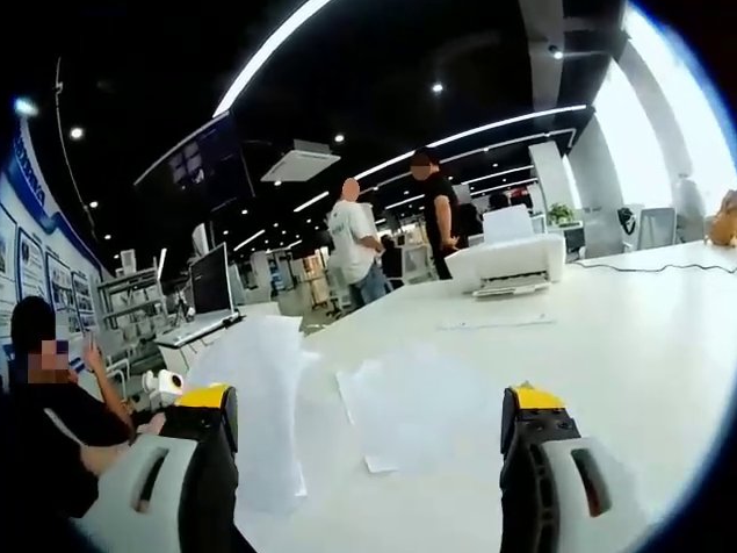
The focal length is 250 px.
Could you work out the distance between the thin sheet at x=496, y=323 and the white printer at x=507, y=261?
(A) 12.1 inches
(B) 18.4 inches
A
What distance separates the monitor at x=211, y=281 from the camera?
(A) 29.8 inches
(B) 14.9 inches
A
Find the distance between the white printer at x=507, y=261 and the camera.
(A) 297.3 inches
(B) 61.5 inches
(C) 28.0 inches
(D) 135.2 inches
C
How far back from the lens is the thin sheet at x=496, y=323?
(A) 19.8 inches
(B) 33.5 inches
A
